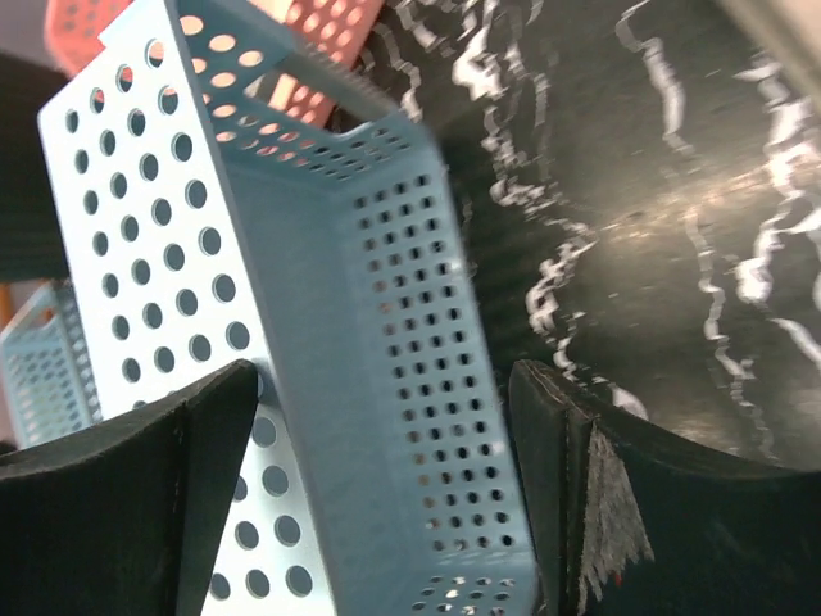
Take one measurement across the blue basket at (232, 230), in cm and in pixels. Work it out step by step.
Real span ~ 18.1 cm
Edges: (93, 363), (467, 275)
Span in pixels = sqrt((467 - 93)**2 + (363 - 275)**2) = 384 px
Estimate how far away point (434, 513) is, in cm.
28.6
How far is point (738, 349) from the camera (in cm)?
24.3
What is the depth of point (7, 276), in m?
0.426
